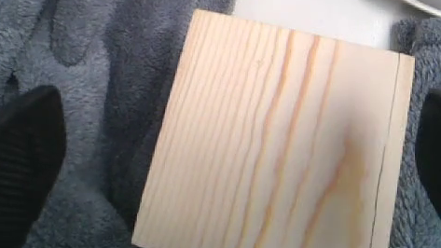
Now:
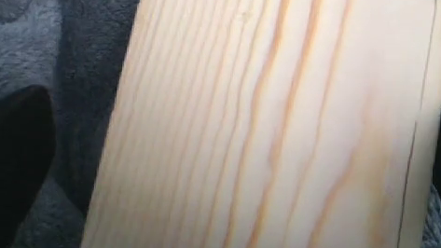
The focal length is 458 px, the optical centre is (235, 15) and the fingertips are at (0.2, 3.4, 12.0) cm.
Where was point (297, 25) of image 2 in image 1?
[297, 72]
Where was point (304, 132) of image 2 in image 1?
[302, 152]
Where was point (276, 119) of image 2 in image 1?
[280, 142]
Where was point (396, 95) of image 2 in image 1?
[370, 126]
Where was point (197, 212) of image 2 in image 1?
[220, 210]
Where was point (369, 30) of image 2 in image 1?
[350, 76]
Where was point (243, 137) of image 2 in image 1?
[255, 155]
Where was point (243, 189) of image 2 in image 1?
[255, 193]
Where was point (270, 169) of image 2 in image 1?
[276, 178]
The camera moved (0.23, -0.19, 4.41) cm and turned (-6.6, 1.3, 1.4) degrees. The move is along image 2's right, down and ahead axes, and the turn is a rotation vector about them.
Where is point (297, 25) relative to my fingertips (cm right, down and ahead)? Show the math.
In image 1: (297, 72)
Lens distortion: small
Corrected for the turn = (297, 72) rotated by (6.6, -1.3, -1.4) degrees = (287, 17)
Shift in x = 287 - 297 = -10 px
Pixels from centre = 287 - 235 = 52 px
Depth = (focal length * move right - pixels from centre * move ahead) / shift = (458 * 0.23 - 52 * 4.41) / (-10) = (105.34 - 229.32) / (-10) = -123.98 / (-10) = 12.4 cm
Right of the camera = (x - centre x) * depth / focal length = (297 - 235) * 12.4 / 458 = 1.7 cm
Down from the camera = (y - centre y) * depth / focal length = (25 - 15) * 12.4 / 458 = 0.3 cm
Offset = (right, down, depth) - fingertips = (1.7, 0.3, 12.4) - (0.2, 3.4, 12.0) = (1.5, -3.1, 0.4) cm
Would the fingertips close on that exact spot? no
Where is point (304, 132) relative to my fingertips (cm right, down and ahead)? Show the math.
In image 1: (302, 152)
Lens distortion: small
Corrected for the turn = (302, 152) rotated by (6.6, -1.3, -1.4) degrees = (292, 94)
Shift in y = 94 - 132 = -38 px
Pixels from centre = 94 - 15 = 79 px
Depth = (focal length * move down - pixels from centre * move ahead) / shift = (458 * (-0.19) - 79 * 4.41) / (-38) = (-87.02 - 348.39) / (-38) = -435.41 / (-38) = 11.5 cm
Right of the camera = (x - centre x) * depth / focal length = (304 - 235) * 11.5 / 458 = 1.7 cm
Down from the camera = (y - centre y) * depth / focal length = (132 - 15) * 11.5 / 458 = 2.9 cm
Offset = (right, down, depth) - fingertips = (1.7, 2.9, 11.5) - (0.2, 3.4, 12.0) = (1.5, -0.5, -0.5) cm
Would the fingertips close on that exact spot? yes
